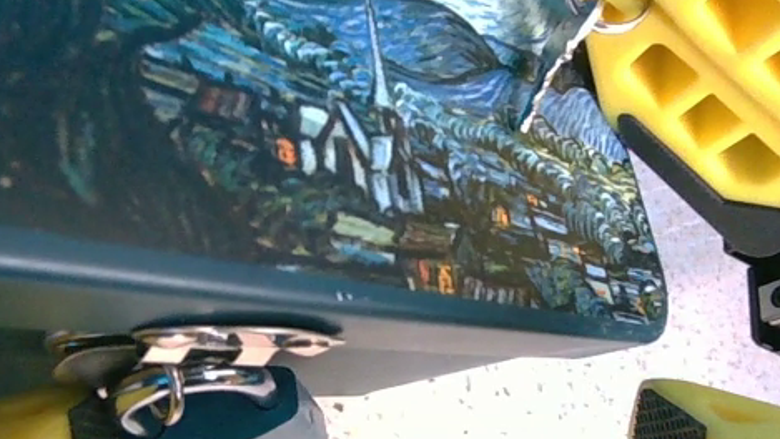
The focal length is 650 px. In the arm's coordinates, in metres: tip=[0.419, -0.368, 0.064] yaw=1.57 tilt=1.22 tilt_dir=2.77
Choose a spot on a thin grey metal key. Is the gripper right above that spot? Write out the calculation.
Thin grey metal key: at (554, 62)
Where the gripper would land: (379, 411)
Offset right in the image ≈ 0.006 m
Offset up in the image ≈ 0.050 m
Image right, in the arm's axes = (cos(yaw), sin(yaw)) = (cos(1.57), sin(1.57)) = (0.001, 1.000)
Image up, in the arm's axes = (-sin(yaw), cos(yaw)) = (-1.000, 0.001)
Move = offset right · image right + offset up · image up = 0.006 · (0.001, 1.000) + 0.050 · (-1.000, 0.001) = (-0.050, 0.006) m
Goal = tip + move = (0.419, -0.368) + (-0.050, 0.006) = (0.369, -0.362) m
Length of the move = √((-0.050)² + 0.006²) = 0.050 m
Lined up (within 0.02 m)? 0.050 ≥ 0.02, so no
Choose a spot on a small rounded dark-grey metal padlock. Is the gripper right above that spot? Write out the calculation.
Small rounded dark-grey metal padlock: at (218, 416)
Where the gripper would land: (379, 411)
Offset right in the image ≈ -0.020 m
Offset up in the image ≈ -0.003 m
Image right, in the arm's axes = (cos(yaw), sin(yaw)) = (cos(1.57), sin(1.57)) = (0.001, 1.000)
Image up, in the arm's axes = (-sin(yaw), cos(yaw)) = (-1.000, 0.001)
Move = offset right · image right + offset up · image up = -0.020 · (0.001, 1.000) + (-0.003) · (-1.000, 0.001) = (0.003, -0.020) m
Goal = tip + move = (0.419, -0.368) + (0.003, -0.020) = (0.422, -0.388) m
Length of the move = √(0.003² + (-0.020)²) = 0.02022 m
Lined up (within 0.02 m)? 0.02022 ≥ 0.02, so no
